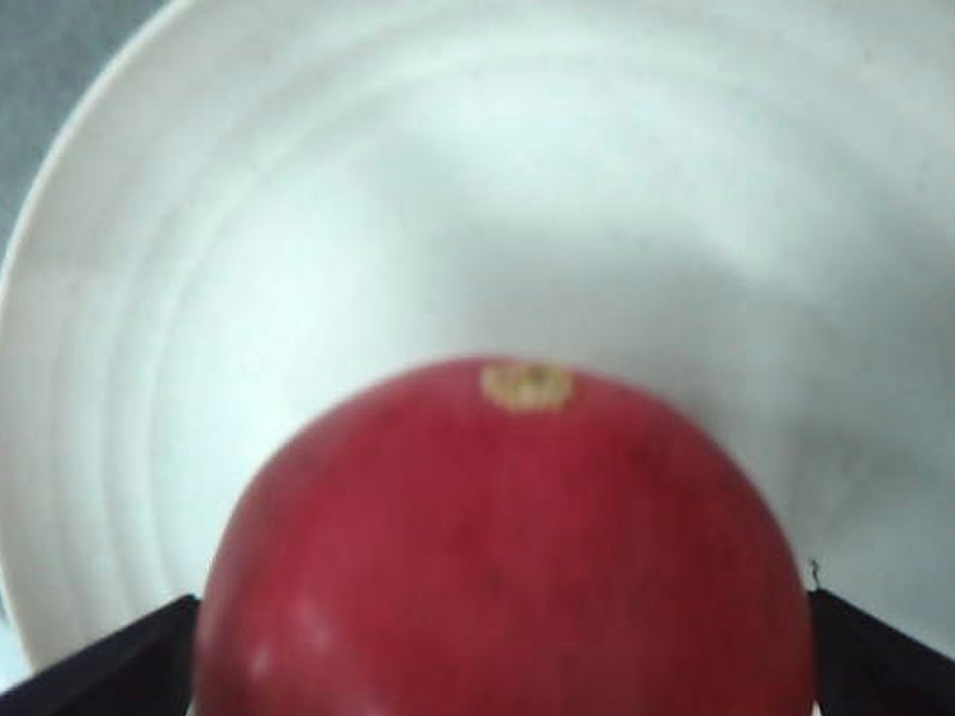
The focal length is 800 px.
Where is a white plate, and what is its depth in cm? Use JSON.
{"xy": [277, 215], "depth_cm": 14.2}
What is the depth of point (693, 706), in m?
0.08
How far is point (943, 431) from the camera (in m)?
0.12
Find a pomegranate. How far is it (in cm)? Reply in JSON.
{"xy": [507, 609], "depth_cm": 7.7}
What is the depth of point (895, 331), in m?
0.12
